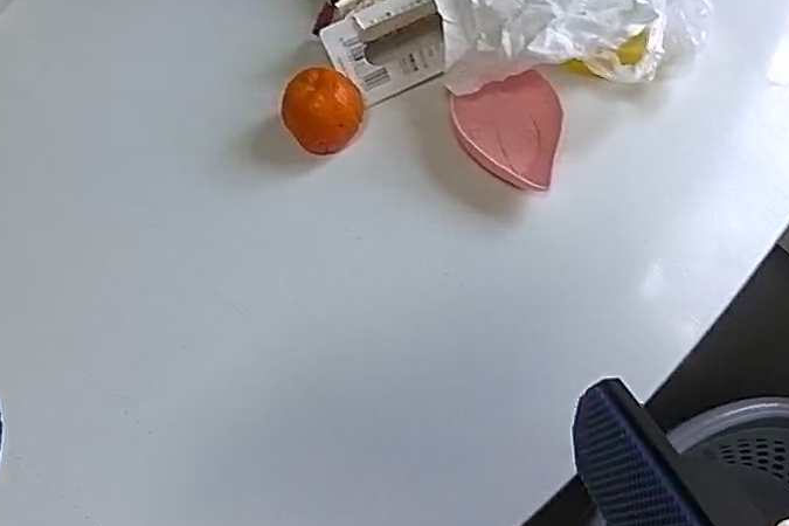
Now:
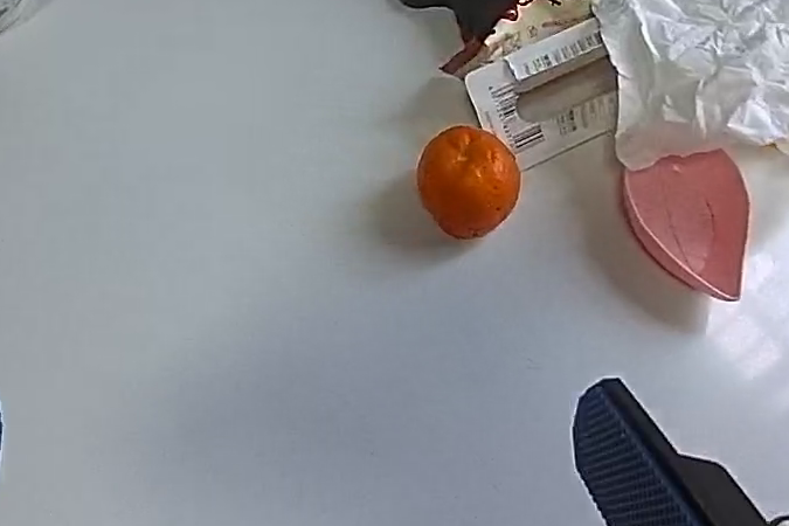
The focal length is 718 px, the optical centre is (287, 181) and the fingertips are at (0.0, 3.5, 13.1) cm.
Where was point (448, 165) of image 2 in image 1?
[300, 94]
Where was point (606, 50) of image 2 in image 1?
[435, 3]
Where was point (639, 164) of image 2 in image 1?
[464, 90]
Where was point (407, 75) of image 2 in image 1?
[287, 40]
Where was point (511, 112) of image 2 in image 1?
[360, 58]
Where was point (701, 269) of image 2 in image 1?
[524, 171]
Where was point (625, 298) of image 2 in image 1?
[455, 196]
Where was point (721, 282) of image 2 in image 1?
[538, 179]
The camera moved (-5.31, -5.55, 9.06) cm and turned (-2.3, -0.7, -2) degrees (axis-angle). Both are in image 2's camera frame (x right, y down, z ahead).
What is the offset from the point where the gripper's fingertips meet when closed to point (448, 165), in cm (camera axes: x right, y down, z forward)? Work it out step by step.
Match in image 1: (300, 94)
Lens distortion: small
Without the rotation = (300, 94) rotated by (2.3, 0.7, 2) degrees = (312, 65)
Shift in x = 312 - 448 = -136 px
Pixels from centre = 312 - 287 = 25 px
Depth = (focal length · move right - pixels from centre · move ahead) / shift = (718 · (-5.31) - 25 · 9.06) / (-136) = (-3812.58 - 226.5) / (-136) = -4039.08 / (-136) = 29.7 cm
Right of the camera = (x - centre x) · depth / focal length = (448 - 287) · 29.7 / 718 = 6.7 cm
Down from the camera = (y - centre y) · depth / focal length = (165 - 181) · 29.7 / 718 = -0.7 cm
From the fingertips = (right, down, depth) - fingertips = (6.7, -0.7, 29.7) - (0.0, 3.5, 13.1) = (6.7, -4.2, 16.6) cm
If I closed now, would that point be between the fingertips? no
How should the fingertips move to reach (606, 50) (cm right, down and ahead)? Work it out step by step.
Match in image 1: (435, 3)
Lens distortion: too large to triangulate
Estimated depth ≈ 32.0 cm
Right of the camera ≈ 15.5 cm
Down from the camera ≈ -6.3 cm
From the fingertips = (right, down, depth) - fingertips = (15.5, -6.3, 32.0) - (0.0, 3.5, 13.1) = (15.5, -9.8, 18.9) cm
If I closed now, would that point be between the fingertips? no
